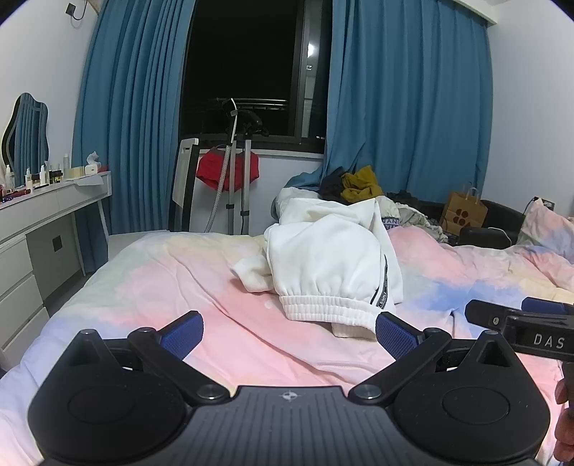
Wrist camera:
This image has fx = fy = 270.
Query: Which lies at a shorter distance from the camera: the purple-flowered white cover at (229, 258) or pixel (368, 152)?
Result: I can't spot any purple-flowered white cover.
Query: Point to the garment steamer stand.
Result: (233, 172)
Query: Point to the pastel bed cover, then give the depth in centimeters.
Result: (179, 286), 53 centimeters
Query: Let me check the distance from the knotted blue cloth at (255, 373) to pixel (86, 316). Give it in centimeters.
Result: I'd need a view that shows the knotted blue cloth, and this one doesn't.
